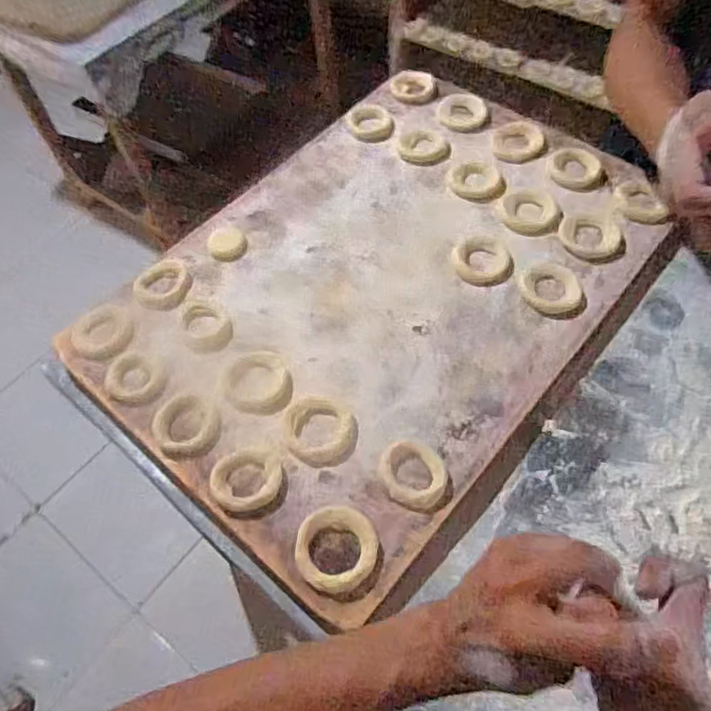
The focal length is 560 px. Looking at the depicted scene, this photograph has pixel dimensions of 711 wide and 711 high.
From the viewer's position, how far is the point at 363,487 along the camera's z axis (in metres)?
0.495

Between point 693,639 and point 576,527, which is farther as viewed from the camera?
point 576,527

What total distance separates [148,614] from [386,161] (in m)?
1.188

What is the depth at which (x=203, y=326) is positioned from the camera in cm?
58.3

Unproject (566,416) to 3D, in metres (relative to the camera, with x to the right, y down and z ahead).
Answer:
(0.204, 0.059, 0.540)

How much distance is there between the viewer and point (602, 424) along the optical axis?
536 mm

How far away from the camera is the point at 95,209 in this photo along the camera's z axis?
7.005ft

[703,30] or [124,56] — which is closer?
[703,30]

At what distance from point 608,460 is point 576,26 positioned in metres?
1.490

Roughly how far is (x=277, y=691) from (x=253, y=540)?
0.166 m

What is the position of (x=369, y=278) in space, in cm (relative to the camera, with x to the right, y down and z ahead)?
(1.5, -8.5, 62.0)

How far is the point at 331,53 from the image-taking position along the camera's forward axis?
200.8cm

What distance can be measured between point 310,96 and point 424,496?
1.939m

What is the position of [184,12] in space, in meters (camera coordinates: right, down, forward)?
(-0.449, -0.900, 1.464)

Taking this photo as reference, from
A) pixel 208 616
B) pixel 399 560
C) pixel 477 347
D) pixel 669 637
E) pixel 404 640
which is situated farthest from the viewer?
pixel 208 616

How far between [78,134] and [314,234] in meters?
1.655

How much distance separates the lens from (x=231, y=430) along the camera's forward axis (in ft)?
1.710

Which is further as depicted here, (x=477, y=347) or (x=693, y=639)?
(x=477, y=347)

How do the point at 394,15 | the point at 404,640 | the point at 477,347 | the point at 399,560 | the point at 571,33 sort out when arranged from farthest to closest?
the point at 394,15
the point at 571,33
the point at 477,347
the point at 399,560
the point at 404,640

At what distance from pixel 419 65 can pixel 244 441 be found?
1.757m

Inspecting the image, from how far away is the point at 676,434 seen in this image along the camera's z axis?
0.525m

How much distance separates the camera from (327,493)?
1.617 ft

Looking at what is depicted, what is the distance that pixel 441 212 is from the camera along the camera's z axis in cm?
66.5
